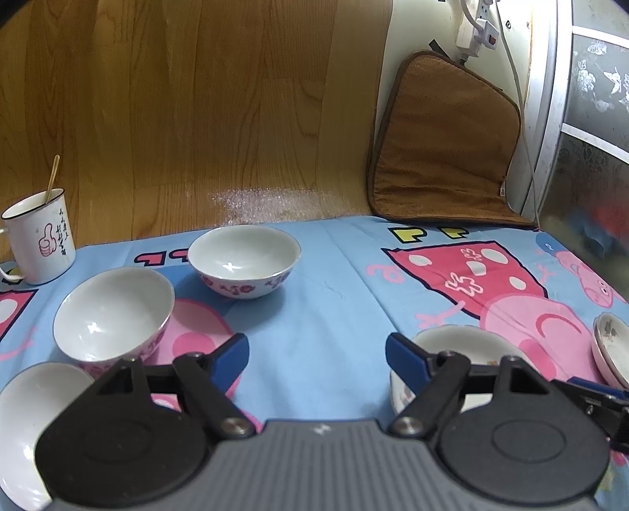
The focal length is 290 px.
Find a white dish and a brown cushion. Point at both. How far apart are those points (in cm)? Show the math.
White dish: at (239, 261), depth ≈ 26.0 cm
Brown cushion: at (448, 133), depth ≈ 44.3 cm
Gap in the image plane ≈ 37.9 cm
Depth gap = 44.3 - 26.0 = 18.3 cm
Straight-line distance = √(gap in the image plane² + depth gap²) = √(37.9² + 18.3²) = 42.1 cm
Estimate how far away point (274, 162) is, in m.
0.398
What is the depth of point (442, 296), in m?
0.262
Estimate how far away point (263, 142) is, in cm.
37.6
